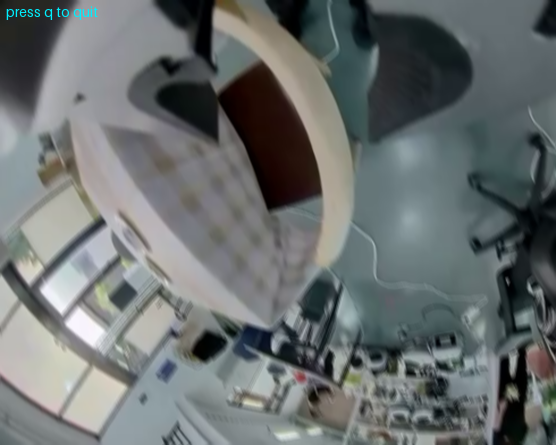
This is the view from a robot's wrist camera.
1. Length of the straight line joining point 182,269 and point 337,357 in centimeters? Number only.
374.6
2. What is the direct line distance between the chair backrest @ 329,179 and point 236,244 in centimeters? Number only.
23.5
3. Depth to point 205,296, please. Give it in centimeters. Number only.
42.8
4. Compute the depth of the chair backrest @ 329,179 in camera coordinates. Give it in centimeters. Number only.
15.9
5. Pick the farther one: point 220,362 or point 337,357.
point 220,362
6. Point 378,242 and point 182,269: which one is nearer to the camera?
point 182,269
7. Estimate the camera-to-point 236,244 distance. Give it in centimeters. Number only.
33.3
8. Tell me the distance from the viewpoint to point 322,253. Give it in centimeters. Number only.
22.4
